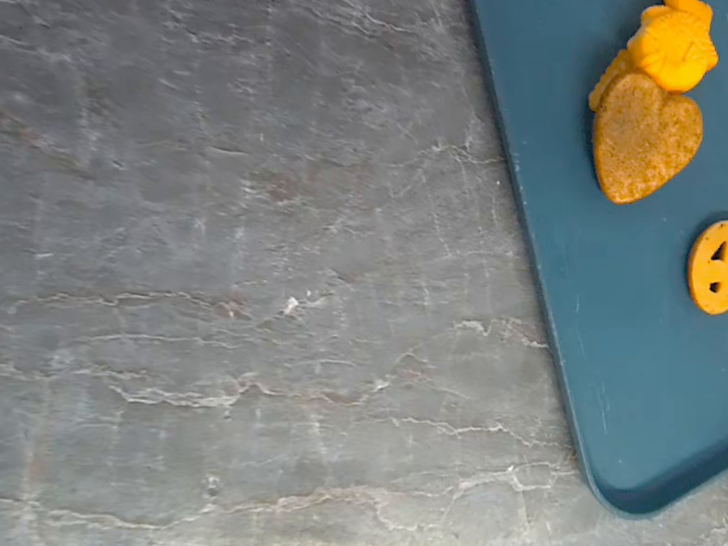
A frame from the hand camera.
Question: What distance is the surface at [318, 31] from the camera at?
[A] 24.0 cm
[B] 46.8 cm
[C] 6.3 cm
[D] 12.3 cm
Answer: A

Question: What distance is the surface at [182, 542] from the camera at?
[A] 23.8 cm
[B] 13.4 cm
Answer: A

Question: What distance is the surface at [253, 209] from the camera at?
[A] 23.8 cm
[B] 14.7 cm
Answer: A

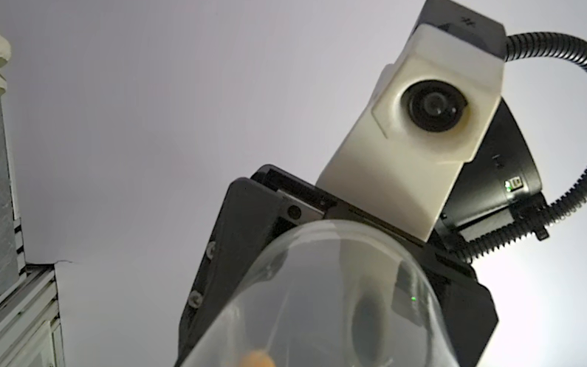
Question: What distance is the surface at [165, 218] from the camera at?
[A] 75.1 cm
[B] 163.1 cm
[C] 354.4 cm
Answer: A

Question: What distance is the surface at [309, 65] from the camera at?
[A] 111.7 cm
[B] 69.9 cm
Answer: B

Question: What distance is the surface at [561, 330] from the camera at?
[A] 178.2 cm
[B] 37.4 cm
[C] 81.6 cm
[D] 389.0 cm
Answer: C

